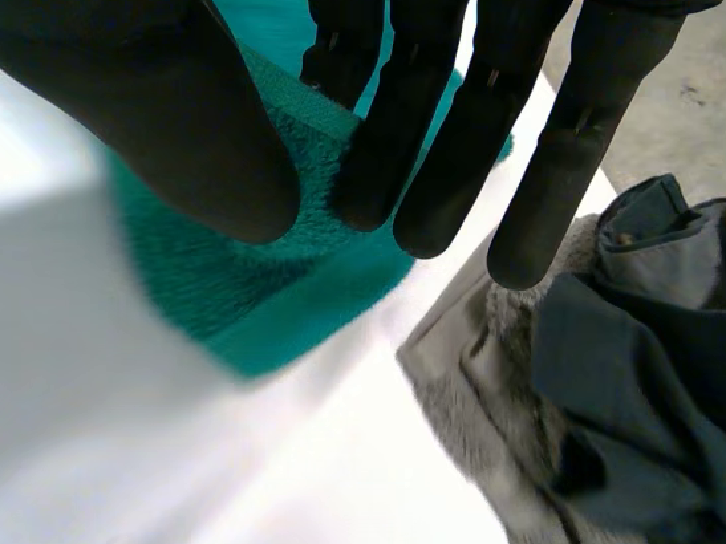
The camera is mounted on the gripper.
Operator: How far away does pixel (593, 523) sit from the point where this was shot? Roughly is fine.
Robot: 219 millimeters
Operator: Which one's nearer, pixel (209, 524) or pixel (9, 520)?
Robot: Pixel (9, 520)
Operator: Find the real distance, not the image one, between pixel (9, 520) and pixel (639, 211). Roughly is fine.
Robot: 305 millimeters
